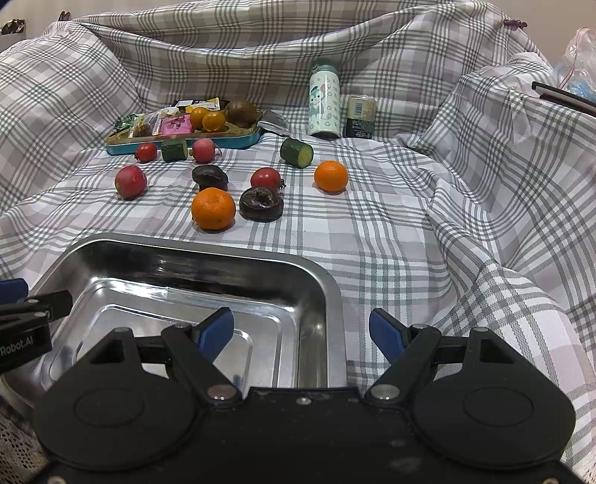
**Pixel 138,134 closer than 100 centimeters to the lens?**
yes

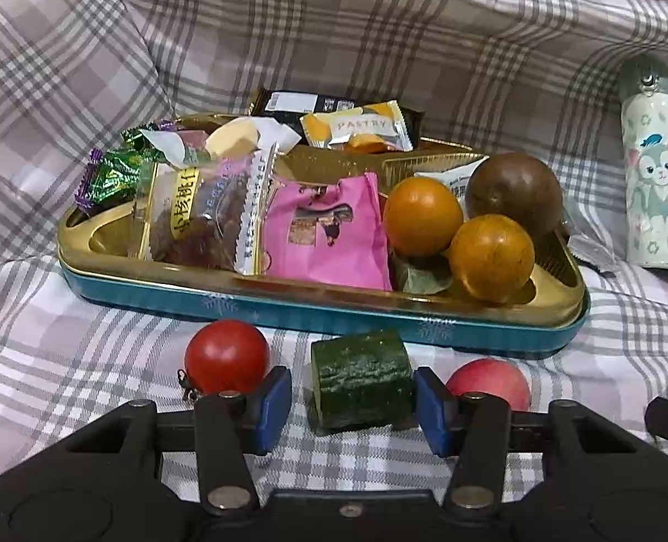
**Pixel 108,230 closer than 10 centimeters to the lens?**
no

